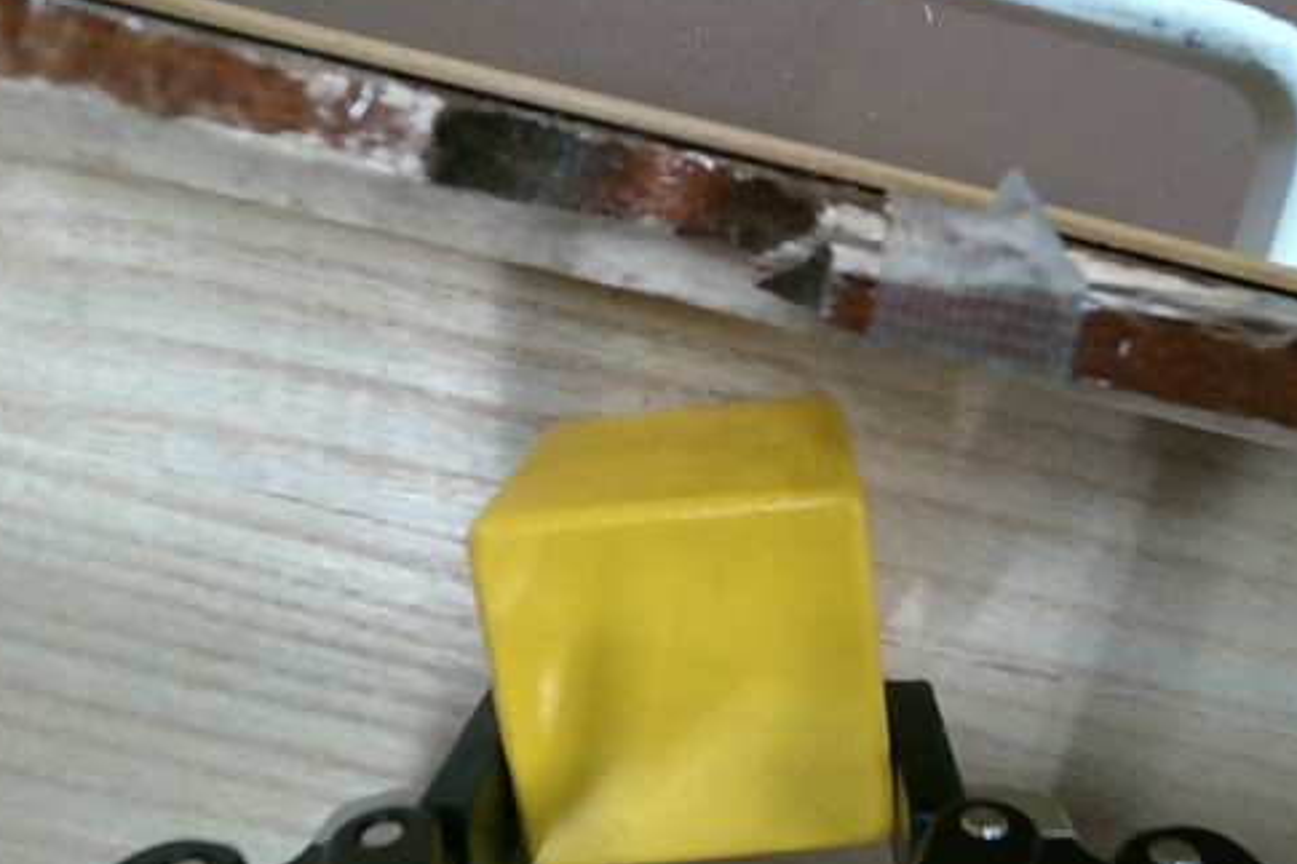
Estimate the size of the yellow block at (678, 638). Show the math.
True span ≈ 6.1 cm
Edge pixels: (656, 414), (701, 858)
Apparent span = sqrt((701 - 656)^2 + (858 - 414)^2) = 446 px
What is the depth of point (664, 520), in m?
0.122
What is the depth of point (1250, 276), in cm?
11.8
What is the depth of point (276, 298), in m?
0.162
